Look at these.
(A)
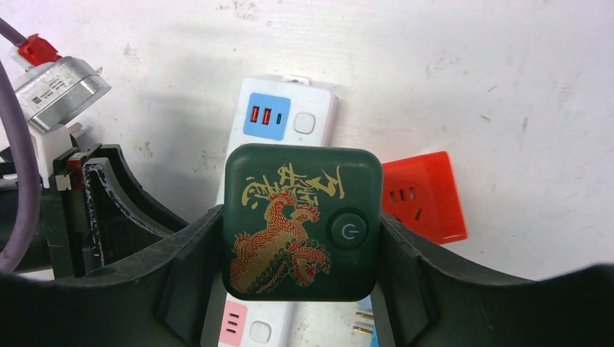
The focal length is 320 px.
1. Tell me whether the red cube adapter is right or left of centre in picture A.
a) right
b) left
a
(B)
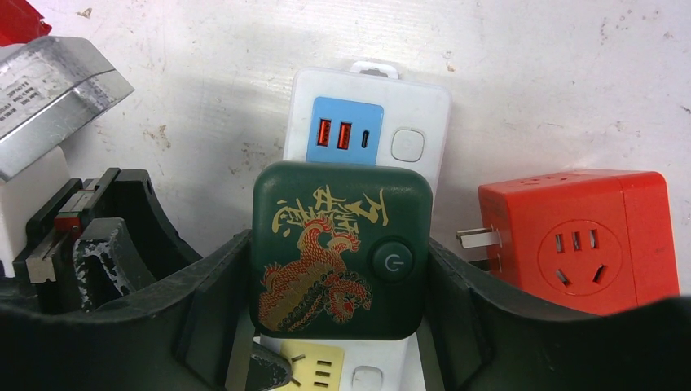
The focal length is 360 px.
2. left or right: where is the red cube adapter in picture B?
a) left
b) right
b
